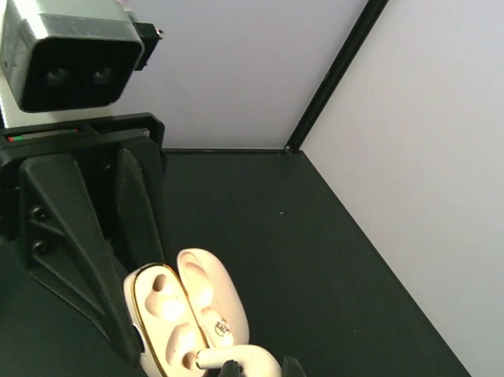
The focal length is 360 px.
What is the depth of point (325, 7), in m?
0.756
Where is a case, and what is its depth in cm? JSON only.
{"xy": [185, 306], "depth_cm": 14.8}
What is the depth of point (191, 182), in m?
0.733
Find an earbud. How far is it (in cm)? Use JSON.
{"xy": [255, 359], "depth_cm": 11.0}
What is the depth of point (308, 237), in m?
0.750
